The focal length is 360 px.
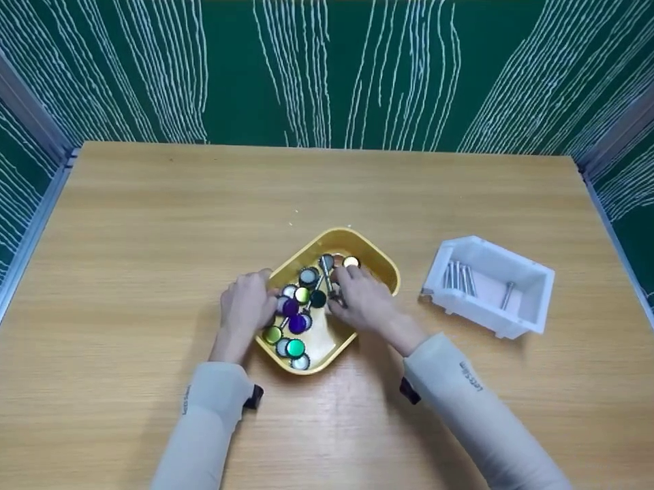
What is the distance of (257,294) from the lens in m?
0.524

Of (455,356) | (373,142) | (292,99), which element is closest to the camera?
(455,356)

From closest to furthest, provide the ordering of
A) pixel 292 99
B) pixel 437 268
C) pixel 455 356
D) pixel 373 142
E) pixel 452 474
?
pixel 455 356
pixel 452 474
pixel 437 268
pixel 292 99
pixel 373 142

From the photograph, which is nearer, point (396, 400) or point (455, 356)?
point (455, 356)

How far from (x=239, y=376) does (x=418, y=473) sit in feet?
0.953

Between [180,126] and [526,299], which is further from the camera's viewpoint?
[180,126]

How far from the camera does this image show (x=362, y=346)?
58.2 centimetres

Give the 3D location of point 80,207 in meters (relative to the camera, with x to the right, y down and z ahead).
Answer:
(-0.472, -0.071, 0.690)

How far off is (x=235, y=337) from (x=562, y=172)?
78.4 cm

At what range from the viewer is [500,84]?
26.74 inches

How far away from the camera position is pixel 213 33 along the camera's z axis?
591 millimetres

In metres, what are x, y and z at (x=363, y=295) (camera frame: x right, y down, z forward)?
(0.053, 0.073, 0.514)

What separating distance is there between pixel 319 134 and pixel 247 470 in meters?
0.628

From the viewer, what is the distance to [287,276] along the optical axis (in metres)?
0.621

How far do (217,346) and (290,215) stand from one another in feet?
1.015

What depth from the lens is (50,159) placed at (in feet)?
2.597

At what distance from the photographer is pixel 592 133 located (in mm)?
784

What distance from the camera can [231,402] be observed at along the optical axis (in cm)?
43.7

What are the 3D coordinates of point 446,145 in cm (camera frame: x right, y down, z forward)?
(27.5, -22.9, 82.7)

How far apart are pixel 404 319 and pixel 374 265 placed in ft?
0.519

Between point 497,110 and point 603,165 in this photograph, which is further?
point 603,165

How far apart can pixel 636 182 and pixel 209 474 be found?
93.6cm

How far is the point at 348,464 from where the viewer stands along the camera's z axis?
49.9 cm
